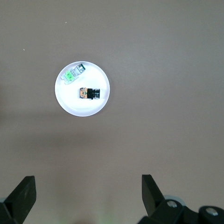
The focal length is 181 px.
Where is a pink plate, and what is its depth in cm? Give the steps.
Pixel: (85, 108)
Edges: (54, 89), (109, 89)
Size in pixels = 109 - 54 = 55 px
Actual size ≈ 18.6 cm
Distance = focal length × actual size / size in pixels = 181 × 18.6 / 55 = 61.2 cm
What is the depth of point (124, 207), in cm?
69.0
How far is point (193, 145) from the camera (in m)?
0.652
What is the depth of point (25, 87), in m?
0.622
